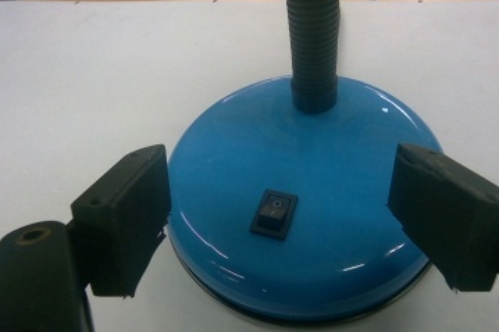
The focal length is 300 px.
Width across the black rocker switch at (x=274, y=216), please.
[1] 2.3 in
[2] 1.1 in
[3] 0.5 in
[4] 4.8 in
3

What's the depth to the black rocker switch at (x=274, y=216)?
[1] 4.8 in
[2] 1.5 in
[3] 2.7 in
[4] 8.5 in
1

